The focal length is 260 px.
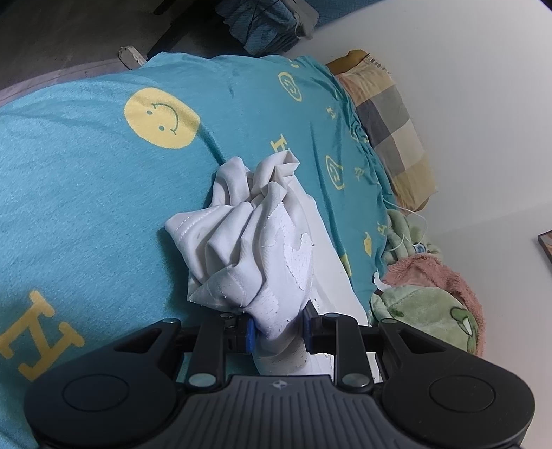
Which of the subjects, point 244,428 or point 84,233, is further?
point 84,233

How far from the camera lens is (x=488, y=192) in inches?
44.78

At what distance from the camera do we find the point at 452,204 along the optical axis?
1273 mm

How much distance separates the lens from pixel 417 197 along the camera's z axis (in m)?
1.11

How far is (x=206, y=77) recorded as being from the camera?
0.29 m

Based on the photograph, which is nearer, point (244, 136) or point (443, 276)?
point (244, 136)

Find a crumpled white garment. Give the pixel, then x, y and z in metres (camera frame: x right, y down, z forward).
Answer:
(257, 242), at (-0.010, 0.009, 0.135)

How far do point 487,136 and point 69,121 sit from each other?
1592 millimetres

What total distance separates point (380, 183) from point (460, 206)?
0.75 metres

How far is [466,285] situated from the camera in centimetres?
61.8

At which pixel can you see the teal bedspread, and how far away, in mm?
(84, 193), 138 mm

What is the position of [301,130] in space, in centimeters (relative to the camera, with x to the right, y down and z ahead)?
(4.6, -17.2, 45.8)

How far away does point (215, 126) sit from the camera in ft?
0.88

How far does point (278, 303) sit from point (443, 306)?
23.00 inches

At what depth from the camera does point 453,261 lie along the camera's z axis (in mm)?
1165

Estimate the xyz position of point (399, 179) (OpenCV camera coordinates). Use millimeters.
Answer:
(529, -200, 1030)

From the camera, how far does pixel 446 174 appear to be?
1206 millimetres

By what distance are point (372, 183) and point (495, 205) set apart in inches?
41.51

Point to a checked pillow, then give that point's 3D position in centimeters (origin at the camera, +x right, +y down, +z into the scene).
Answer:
(390, 115), at (47.4, -46.0, 95.5)

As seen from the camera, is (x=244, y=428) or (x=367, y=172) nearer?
(x=244, y=428)
